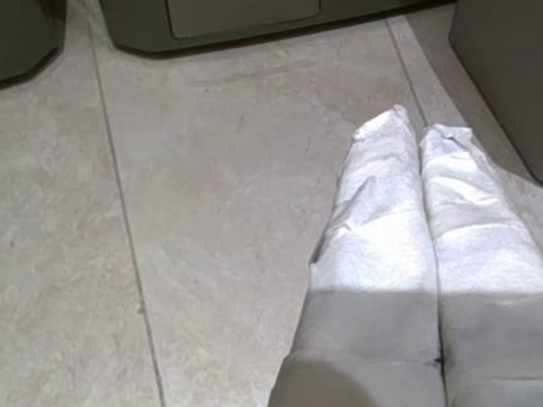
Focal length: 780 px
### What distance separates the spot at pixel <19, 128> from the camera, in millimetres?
870 mm.

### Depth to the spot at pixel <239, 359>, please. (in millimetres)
765 mm.

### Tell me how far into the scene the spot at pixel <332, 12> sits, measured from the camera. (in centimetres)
88.9 cm.

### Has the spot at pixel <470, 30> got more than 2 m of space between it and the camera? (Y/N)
N.

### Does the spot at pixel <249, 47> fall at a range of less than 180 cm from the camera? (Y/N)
Y.

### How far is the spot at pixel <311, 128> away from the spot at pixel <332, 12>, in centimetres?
13.8 cm.

